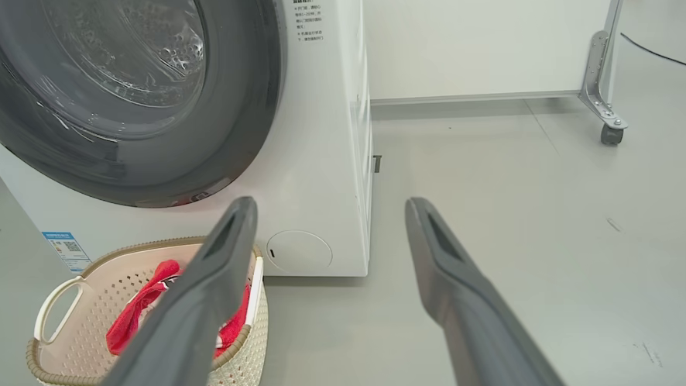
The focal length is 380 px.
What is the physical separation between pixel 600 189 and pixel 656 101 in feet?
1.65

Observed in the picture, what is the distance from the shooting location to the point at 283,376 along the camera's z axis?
0.53 meters

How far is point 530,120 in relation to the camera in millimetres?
1069

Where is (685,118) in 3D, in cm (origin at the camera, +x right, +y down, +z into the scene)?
(85.3, -18.4, 98.1)

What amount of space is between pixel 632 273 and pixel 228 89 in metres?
0.66

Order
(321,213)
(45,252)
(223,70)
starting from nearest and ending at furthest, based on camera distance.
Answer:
(223,70), (321,213), (45,252)

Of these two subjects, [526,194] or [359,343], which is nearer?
[359,343]

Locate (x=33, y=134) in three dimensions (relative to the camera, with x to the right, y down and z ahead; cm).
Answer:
(-44.2, -8.4, 50.6)

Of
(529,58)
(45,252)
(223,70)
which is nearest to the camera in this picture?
(223,70)

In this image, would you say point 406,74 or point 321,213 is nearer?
point 321,213

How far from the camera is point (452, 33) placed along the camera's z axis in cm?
96.9

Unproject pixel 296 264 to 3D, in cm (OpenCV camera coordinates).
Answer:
(-7.9, 12.0, 62.0)

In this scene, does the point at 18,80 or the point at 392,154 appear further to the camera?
the point at 392,154

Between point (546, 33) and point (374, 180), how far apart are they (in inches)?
21.75

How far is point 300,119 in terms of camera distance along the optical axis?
47.4 centimetres

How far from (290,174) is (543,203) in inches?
21.19

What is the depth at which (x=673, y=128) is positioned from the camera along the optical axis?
95.4cm

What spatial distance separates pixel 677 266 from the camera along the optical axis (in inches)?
24.20

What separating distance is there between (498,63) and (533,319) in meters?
0.69

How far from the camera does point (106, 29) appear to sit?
47.1cm

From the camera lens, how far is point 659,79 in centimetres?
119.2

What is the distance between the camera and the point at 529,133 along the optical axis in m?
1.01

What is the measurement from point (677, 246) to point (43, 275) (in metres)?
1.20
